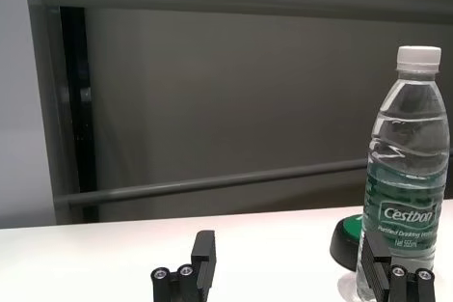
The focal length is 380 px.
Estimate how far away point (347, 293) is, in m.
0.355
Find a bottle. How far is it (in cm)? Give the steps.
Pixel: (409, 145)
Endpoints: (368, 153), (448, 162)
Apparent span = sqrt((448 - 368)^2 + (162 - 153)^2) = 81 px
True span: about 6.1 cm
Distance = focal length * true span / apparent span = 380 * 6.1 / 81 = 28.6 cm
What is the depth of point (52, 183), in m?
0.497
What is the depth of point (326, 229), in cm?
48.4
